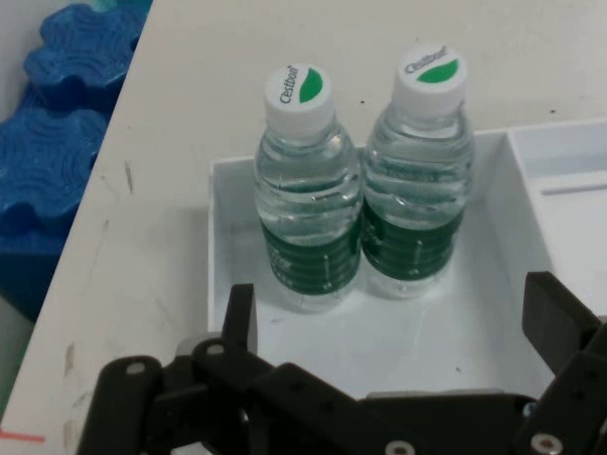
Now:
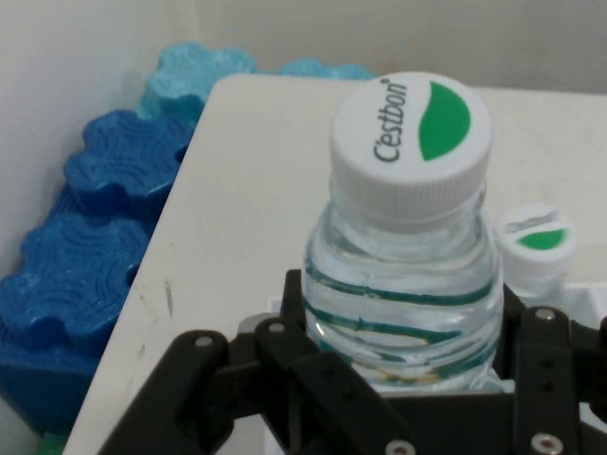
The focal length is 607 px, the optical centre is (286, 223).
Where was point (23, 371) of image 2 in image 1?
[3, 256]
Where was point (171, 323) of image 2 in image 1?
[132, 200]
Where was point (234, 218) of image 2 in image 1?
[188, 102]
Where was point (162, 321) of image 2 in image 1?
[123, 199]
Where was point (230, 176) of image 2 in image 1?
[183, 61]
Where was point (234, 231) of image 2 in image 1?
[188, 113]
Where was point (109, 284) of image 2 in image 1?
[74, 170]
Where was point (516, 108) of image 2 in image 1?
out of view
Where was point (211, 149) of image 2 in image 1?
[164, 36]
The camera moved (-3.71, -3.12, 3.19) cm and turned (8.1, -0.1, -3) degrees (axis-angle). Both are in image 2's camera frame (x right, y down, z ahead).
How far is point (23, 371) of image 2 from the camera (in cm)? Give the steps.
Match in image 1: (3, 256)
Lens distortion: small
Without the rotation = (3, 256) rotated by (-8.1, 0.1, 3) degrees = (-4, 328)
Shift in y = 328 - 371 = -43 px
Pixels from centre = 328 - 223 = 105 px
Depth = (focal length * move down - pixels from centre * move ahead) / shift = (607 * (-3.12) - 105 * 3.19) / (-43) = (-1893.84 - 334.95) / (-43) = -2228.79 / (-43) = 51.8 cm
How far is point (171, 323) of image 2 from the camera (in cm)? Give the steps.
Match in image 1: (132, 200)
Lens distortion: small
Without the rotation = (132, 200) rotated by (-8.1, 0.1, 3) degrees = (132, 278)
Shift in y = 278 - 323 = -45 px
Pixels from centre = 278 - 223 = 55 px
Depth = (focal length * move down - pixels from centre * move ahead) / shift = (607 * (-3.12) - 55 * 3.19) / (-45) = (-1893.84 - 175.45) / (-45) = -2069.29 / (-45) = 46.0 cm
